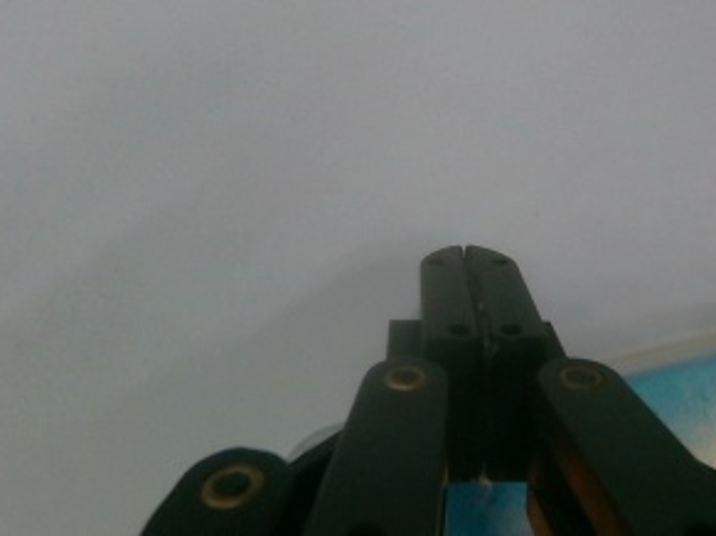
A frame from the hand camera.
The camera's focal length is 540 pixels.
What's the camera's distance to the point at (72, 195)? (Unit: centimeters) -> It's roughly 12cm from the lens.
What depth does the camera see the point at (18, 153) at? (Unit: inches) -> The depth is 5in.
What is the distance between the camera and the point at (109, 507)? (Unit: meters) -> Approximately 0.10m.
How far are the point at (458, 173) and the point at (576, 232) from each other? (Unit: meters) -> Around 0.03m.
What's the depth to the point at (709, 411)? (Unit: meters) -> Estimated at 0.10m.
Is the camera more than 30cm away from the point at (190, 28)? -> No
